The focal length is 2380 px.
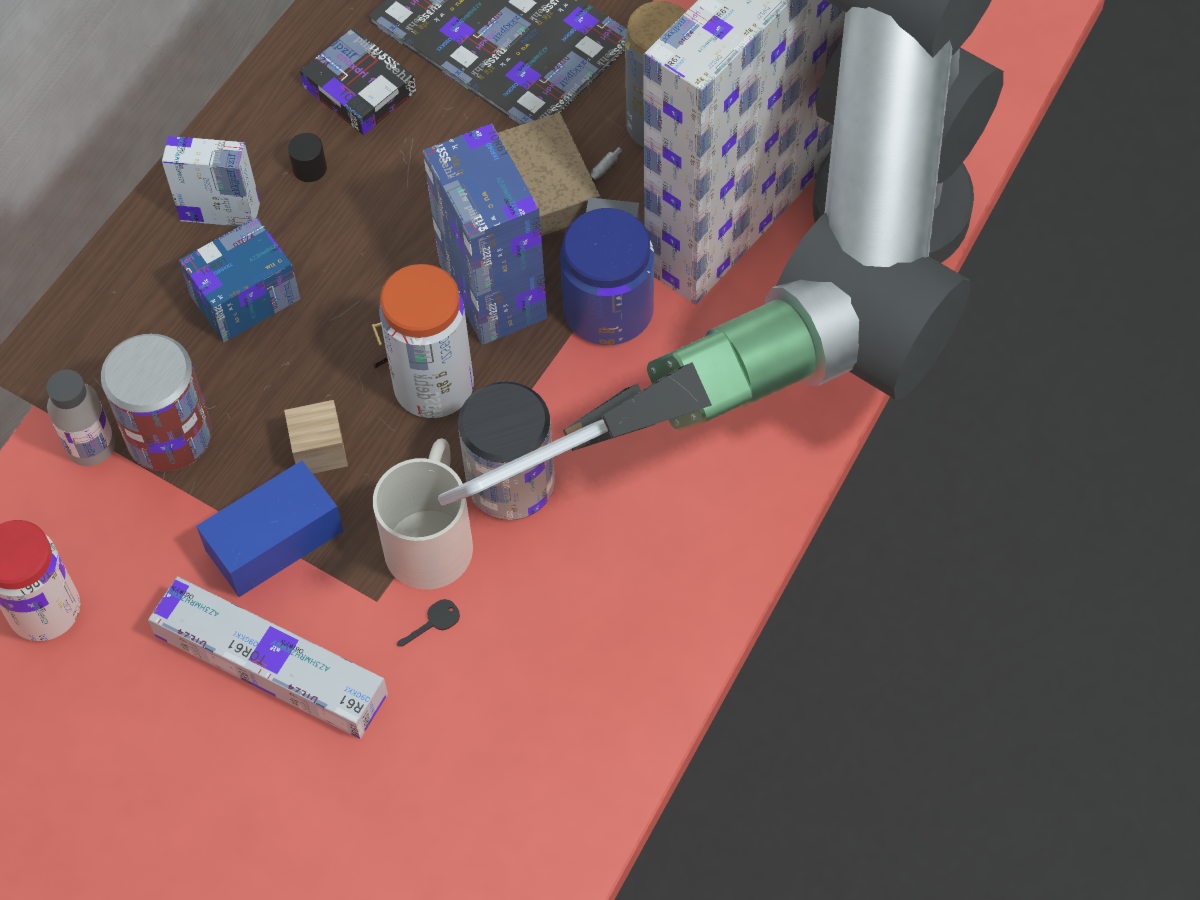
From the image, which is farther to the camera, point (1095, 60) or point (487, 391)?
point (1095, 60)

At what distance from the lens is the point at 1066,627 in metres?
2.96

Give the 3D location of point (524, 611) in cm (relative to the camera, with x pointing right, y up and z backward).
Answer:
(-6.2, -13.2, -194.1)

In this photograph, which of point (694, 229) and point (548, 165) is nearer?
point (694, 229)

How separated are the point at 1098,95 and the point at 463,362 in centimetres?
165.1

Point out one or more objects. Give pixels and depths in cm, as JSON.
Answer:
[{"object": "block", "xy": [316, 436], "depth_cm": 197.4}]

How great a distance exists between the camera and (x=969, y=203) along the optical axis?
2.08 metres

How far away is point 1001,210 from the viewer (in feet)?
10.68

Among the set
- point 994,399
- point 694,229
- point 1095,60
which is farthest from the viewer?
point 1095,60

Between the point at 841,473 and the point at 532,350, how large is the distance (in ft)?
0.95

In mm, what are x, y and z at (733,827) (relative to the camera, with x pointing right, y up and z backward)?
(160, -452, -2841)

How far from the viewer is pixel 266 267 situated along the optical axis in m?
2.04

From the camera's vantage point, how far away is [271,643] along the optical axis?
1894 mm

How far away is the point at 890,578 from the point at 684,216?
1.12 metres

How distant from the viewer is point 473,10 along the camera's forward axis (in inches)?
87.63

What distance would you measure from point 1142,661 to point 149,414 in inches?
58.18

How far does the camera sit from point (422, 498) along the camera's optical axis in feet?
6.43

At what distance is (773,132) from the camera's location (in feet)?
6.51
